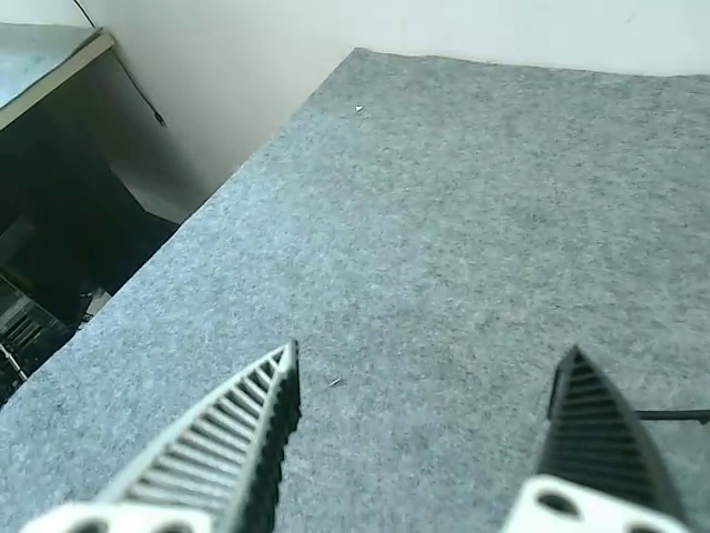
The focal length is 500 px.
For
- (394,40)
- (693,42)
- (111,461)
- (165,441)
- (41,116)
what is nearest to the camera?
(165,441)

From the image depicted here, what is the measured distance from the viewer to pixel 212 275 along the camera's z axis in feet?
1.462

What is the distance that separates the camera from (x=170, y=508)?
0.247ft

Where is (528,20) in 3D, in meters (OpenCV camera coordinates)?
(0.166, -0.234, 0.476)

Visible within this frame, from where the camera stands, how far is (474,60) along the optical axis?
539mm

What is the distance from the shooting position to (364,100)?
547mm

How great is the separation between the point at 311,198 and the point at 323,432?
228 millimetres

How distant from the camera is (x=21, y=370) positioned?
1.361m

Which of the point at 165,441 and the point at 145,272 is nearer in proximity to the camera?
the point at 165,441

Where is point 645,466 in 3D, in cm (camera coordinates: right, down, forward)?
(4.6, 3.2, 8.0)

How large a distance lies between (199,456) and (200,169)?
3.819 ft

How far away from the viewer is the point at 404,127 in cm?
49.9

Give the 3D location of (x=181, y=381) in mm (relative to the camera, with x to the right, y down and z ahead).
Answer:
(-131, 86, 384)

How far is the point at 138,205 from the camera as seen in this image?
1287mm

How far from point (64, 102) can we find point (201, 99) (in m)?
0.620

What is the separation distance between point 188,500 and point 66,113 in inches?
48.66

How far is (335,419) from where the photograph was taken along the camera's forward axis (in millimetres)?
330

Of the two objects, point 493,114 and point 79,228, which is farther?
point 79,228

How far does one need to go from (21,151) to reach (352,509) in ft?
3.452

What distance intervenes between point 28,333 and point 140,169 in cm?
54.7

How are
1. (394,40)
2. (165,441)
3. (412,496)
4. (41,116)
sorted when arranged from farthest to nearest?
(41,116), (394,40), (412,496), (165,441)

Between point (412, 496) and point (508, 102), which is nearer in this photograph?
point (412, 496)

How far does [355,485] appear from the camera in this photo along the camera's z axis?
0.301 metres
